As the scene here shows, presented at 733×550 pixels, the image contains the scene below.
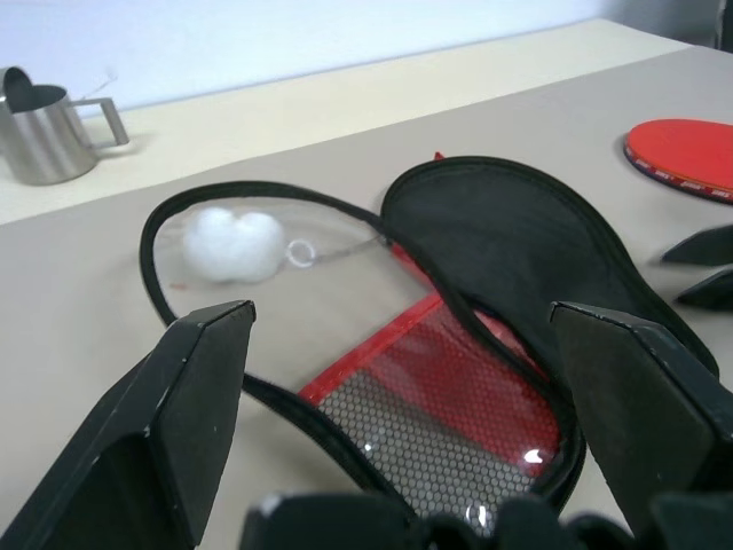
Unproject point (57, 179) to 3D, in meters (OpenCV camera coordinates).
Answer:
(-0.300, -0.096, 0.436)

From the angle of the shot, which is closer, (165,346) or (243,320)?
(165,346)

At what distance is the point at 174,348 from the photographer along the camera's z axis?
0.233 feet

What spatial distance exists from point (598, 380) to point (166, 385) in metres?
0.074

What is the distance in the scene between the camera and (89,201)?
1.367 feet

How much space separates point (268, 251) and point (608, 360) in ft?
0.834

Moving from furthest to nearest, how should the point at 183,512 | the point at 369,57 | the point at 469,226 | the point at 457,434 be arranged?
the point at 369,57, the point at 469,226, the point at 457,434, the point at 183,512

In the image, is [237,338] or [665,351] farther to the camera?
[237,338]

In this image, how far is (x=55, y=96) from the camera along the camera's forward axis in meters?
0.422

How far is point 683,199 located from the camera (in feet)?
1.317

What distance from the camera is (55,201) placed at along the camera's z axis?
418mm

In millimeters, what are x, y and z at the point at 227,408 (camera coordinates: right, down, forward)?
(-26, 24, 85)

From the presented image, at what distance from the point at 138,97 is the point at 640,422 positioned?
0.647m

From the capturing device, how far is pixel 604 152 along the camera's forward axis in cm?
46.7

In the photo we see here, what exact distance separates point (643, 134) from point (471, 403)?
1.294ft

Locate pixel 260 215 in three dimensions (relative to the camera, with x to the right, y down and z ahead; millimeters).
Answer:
(-69, -40, 294)

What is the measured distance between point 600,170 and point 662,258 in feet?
0.460

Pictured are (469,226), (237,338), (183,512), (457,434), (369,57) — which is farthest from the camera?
(369,57)

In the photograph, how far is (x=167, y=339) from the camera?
74 millimetres

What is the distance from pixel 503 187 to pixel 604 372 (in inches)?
13.37

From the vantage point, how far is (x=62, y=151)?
42.7 cm

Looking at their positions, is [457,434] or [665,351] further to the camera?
[457,434]

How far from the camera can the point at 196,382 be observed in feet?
0.228
